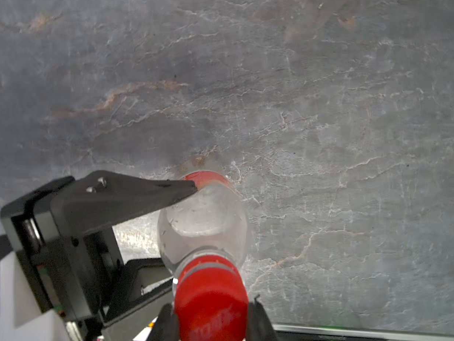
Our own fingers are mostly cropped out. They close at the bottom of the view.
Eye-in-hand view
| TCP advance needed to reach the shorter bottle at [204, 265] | 1.1 cm |
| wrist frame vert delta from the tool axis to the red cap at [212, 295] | Up by 1.5 cm |
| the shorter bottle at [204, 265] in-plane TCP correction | Left by 0.2 cm, then up by 1.6 cm |
